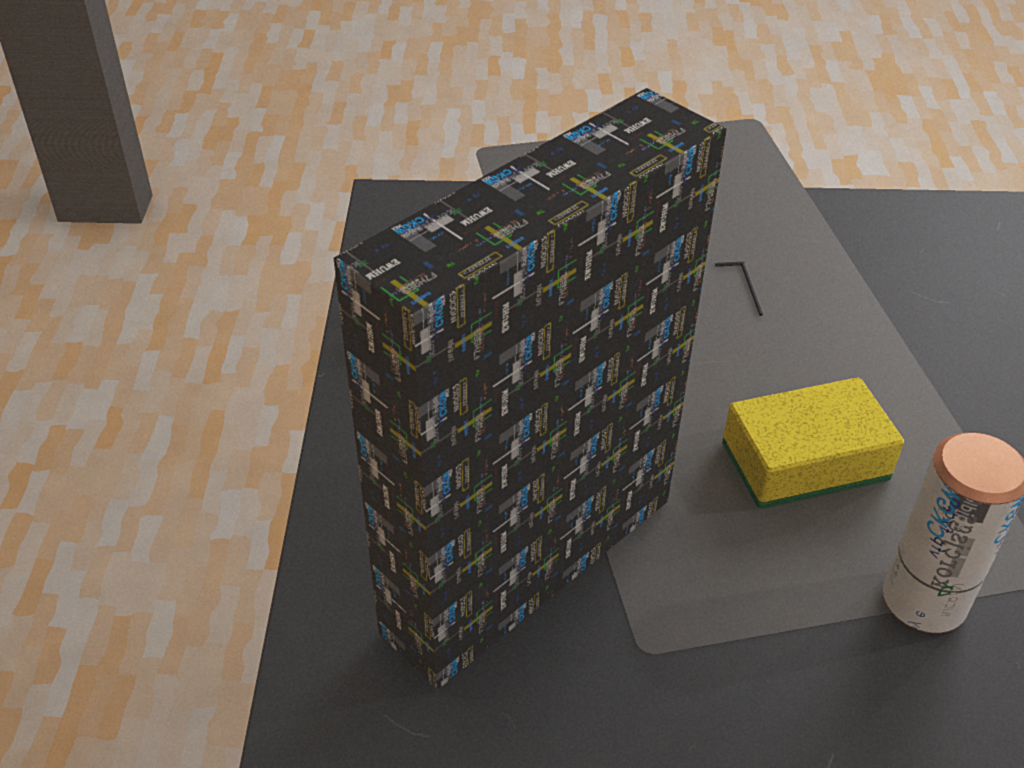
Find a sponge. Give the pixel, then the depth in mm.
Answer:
(811, 442), 806 mm

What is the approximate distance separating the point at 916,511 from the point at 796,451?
0.113 meters

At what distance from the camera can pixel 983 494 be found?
25.76 inches

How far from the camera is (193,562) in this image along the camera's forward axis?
5.424 feet

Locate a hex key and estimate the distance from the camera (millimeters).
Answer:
(747, 278), 989 millimeters

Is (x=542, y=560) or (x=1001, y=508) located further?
(x=542, y=560)

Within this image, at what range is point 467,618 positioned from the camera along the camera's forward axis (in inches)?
27.28

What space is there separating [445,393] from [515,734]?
0.247m

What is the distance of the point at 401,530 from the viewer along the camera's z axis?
632 mm

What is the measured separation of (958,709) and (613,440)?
26.1cm

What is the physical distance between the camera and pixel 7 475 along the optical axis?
5.784ft

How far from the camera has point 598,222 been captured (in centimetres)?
57.1

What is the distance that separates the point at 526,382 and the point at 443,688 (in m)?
0.222

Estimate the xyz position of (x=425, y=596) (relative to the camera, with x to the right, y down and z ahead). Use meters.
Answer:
(-0.047, 0.116, 0.653)

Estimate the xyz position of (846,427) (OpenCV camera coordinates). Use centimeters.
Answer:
(22.9, 3.0, 81.6)

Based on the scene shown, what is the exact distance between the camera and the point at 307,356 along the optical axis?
6.402 feet

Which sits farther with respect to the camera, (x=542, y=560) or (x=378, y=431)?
(x=542, y=560)

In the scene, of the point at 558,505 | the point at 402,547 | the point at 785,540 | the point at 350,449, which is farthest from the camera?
the point at 350,449

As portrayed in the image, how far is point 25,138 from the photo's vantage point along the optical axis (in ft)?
7.865
